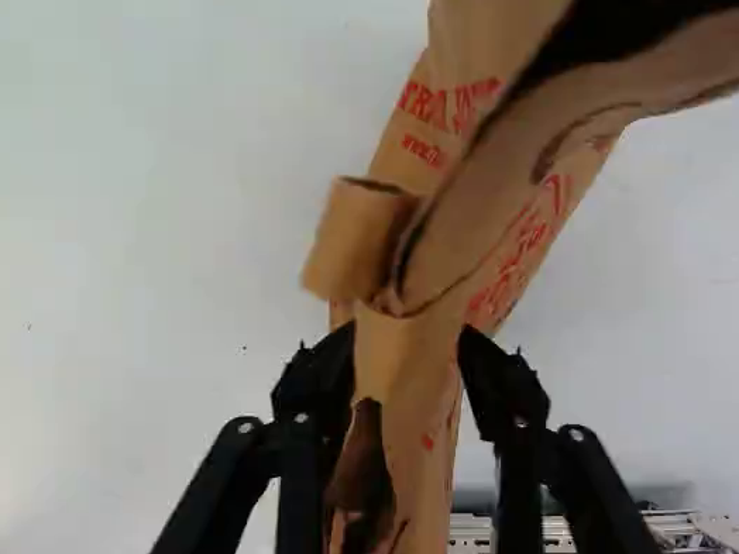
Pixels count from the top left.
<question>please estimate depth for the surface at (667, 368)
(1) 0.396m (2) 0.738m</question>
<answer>1</answer>
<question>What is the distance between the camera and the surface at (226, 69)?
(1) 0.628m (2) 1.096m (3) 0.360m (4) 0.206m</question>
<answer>3</answer>
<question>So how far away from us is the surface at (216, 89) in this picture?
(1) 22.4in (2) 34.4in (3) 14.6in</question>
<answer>3</answer>
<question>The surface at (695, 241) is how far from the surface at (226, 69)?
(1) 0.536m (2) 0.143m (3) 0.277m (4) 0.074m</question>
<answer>1</answer>
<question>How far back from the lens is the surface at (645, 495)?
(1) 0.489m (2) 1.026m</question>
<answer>1</answer>
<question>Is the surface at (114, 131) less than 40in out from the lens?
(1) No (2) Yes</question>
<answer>2</answer>
